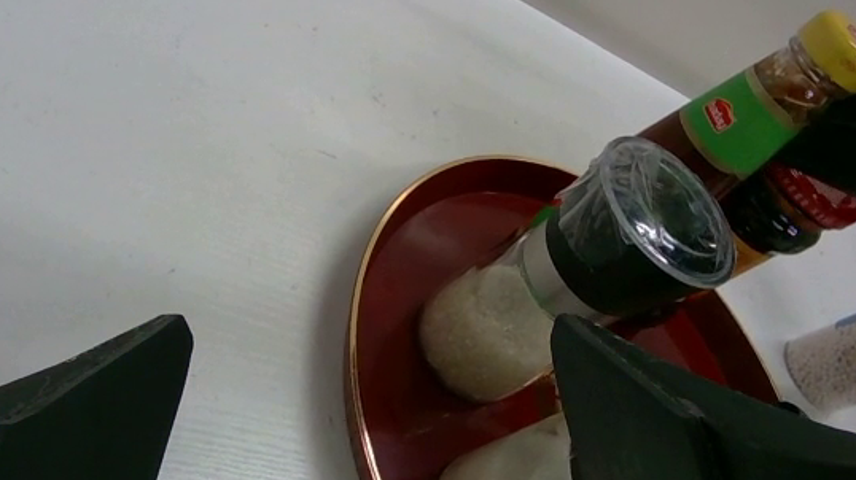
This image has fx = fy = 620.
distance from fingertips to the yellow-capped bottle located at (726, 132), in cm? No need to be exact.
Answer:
I estimate 19 centimetres.
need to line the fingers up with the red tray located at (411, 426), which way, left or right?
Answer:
My answer: right.
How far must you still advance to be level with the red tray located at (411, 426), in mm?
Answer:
38 millimetres ahead.
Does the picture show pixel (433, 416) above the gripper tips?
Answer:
No.
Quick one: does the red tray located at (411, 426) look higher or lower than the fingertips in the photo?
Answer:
The red tray located at (411, 426) is lower in the photo.
